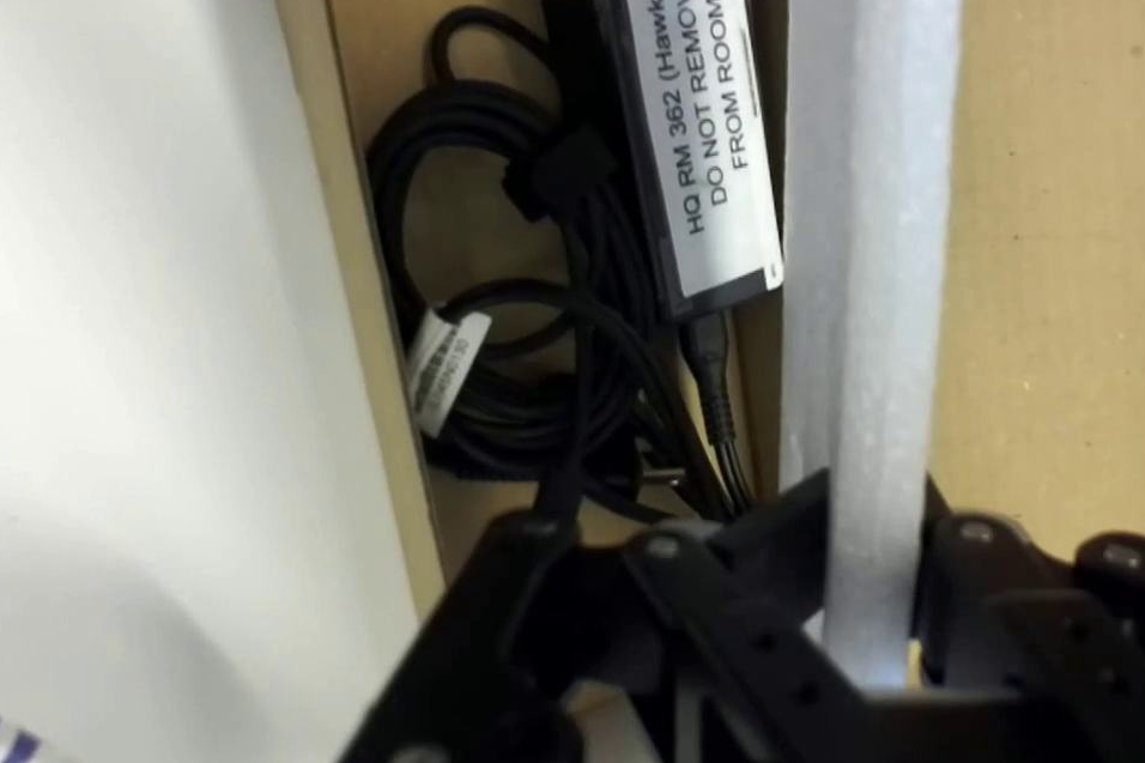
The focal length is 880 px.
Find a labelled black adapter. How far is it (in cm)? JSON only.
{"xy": [694, 144], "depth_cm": 21.4}
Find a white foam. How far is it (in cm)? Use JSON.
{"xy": [903, 240], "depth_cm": 11.3}
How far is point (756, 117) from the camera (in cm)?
21.7
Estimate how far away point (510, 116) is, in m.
0.217
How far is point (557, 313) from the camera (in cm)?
23.5
